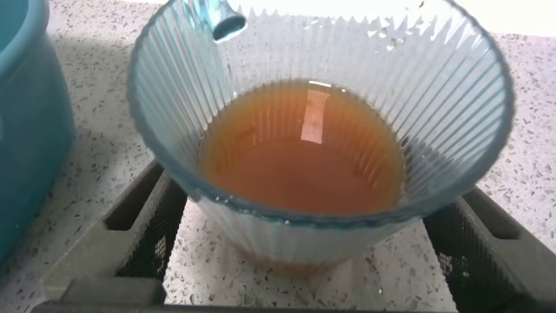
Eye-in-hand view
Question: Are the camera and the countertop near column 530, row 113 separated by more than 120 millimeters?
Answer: yep

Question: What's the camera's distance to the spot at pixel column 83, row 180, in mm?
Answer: 165 millimeters

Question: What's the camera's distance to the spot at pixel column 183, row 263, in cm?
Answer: 14.1 centimeters

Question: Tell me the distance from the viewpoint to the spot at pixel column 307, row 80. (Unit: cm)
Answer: 13.9 centimeters

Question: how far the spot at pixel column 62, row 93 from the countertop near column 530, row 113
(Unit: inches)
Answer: 11.5 inches

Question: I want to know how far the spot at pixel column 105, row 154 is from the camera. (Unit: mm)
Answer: 175 millimeters

